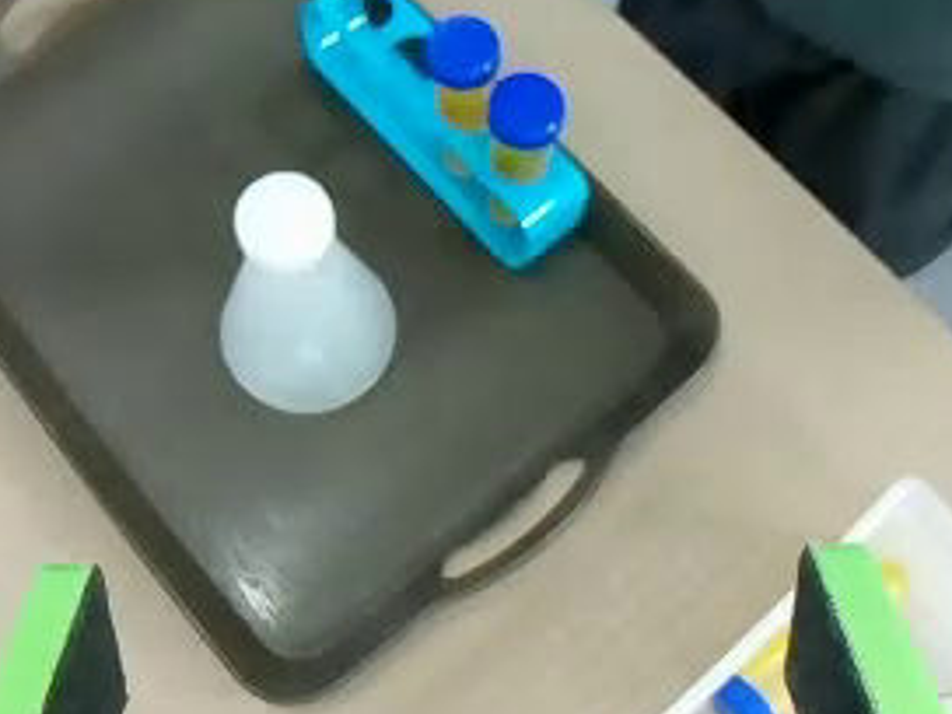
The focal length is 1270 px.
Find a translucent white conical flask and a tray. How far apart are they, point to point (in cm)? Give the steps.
Translucent white conical flask: at (306, 330), depth ≈ 54.7 cm
Tray: at (64, 166), depth ≈ 65.9 cm
Gap in the image plane ≈ 16.2 cm
Depth gap = 65.9 − 54.7 = 11.2 cm
Straight-line distance = √(gap in the image plane² + depth gap²) = √(16.2² + 11.2²) = 19.7 cm
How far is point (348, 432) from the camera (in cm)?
60.1
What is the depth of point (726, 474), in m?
0.60
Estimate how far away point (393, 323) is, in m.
0.62
